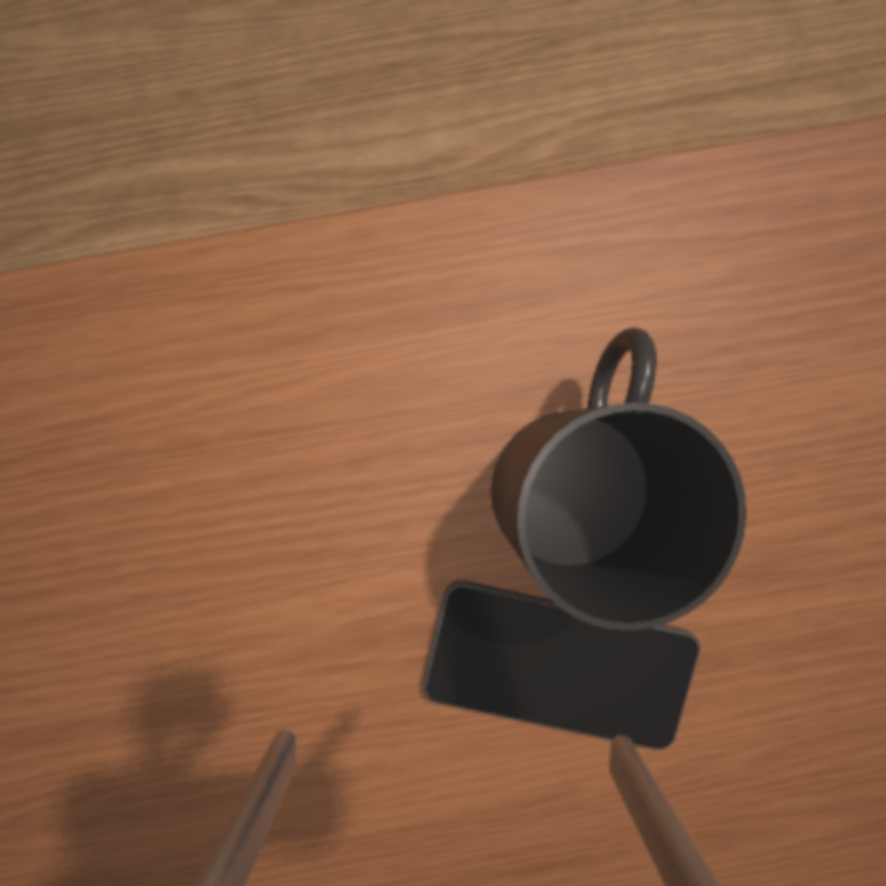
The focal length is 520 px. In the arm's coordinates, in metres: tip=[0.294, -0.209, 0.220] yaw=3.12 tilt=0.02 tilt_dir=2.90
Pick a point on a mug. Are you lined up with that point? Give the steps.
Mug: at (622, 502)
Going straight down, the gripper lands at: (438, 541)
Error right in the image ≈ 0.104 m
Error up in the image ≈ 0.024 m
Image right, in the arm's axes = (cos(yaw), sin(yaw)) = (cos(3.12), sin(3.12)) = (-1.000, 0.022)
Image up, in the arm's axes = (-sin(yaw), cos(yaw)) = (-0.022, -1.000)
Move = error right × image right + error up × image up = 0.104 × (-1.000, 0.022) + 0.024 × (-0.022, -1.000) = (-0.105, -0.022) m
Target = tip + move = (0.294, -0.209) + (-0.105, -0.022) = (0.189, -0.231) m
Distance to move = √((-0.105)² + (-0.022)²) = 0.107 m
Lined up (within 0.02 m)? 0.107 ≥ 0.02, so no
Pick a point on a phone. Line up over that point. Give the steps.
Phone: at (558, 667)
Going straight down, the gripper lands at: (438, 541)
Error right in the image ≈ 0.070 m
Error up in the image ≈ -0.072 m
Image right, in the arm's axes = (cos(yaw), sin(yaw)) = (cos(3.12), sin(3.12)) = (-1.000, 0.022)
Image up, in the arm's axes = (-sin(yaw), cos(yaw)) = (-0.022, -1.000)
Move = error right × image right + error up × image up = 0.070 × (-1.000, 0.022) + (-0.072) × (-0.022, -1.000) = (-0.068, 0.074) m
Target = tip + move = (0.294, -0.209) + (-0.068, 0.074) = (0.226, -0.135) m
Distance to move = √((-0.068)² + 0.074²) = 0.100 m
Already lined up (within 0.02 m)? 0.100 ≥ 0.02, so no
